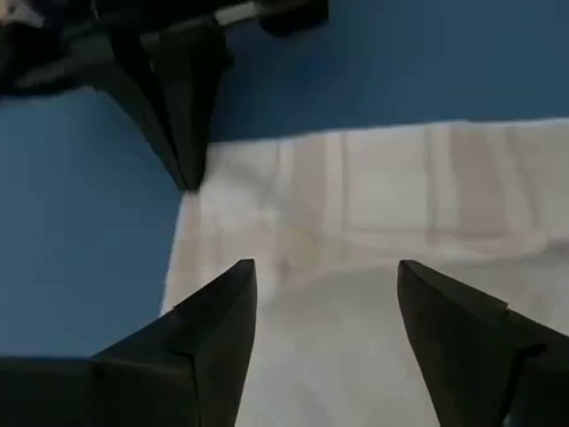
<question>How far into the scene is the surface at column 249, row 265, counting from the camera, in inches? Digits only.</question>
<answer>4.0</answer>
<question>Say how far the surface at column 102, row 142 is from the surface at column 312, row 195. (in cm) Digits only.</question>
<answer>15.3</answer>
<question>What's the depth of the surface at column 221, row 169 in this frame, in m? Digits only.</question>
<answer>0.212</answer>
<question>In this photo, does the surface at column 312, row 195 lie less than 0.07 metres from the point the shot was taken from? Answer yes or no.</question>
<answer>No</answer>
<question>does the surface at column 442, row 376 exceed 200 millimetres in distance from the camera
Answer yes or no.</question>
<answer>No</answer>
